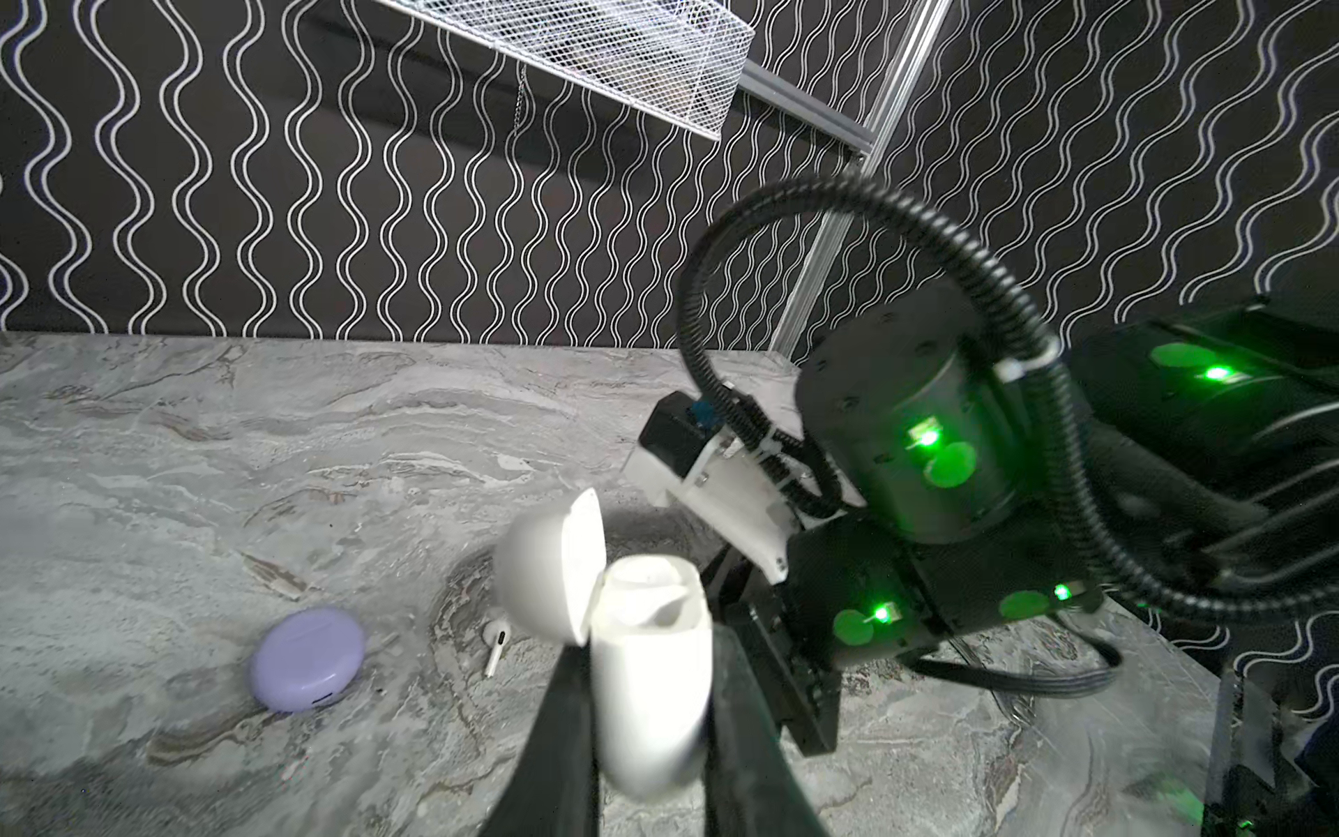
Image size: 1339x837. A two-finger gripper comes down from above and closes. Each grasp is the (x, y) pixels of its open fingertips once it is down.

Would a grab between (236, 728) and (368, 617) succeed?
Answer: Yes

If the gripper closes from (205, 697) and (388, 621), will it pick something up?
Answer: Yes

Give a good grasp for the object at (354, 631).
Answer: [[220, 692], [385, 642]]

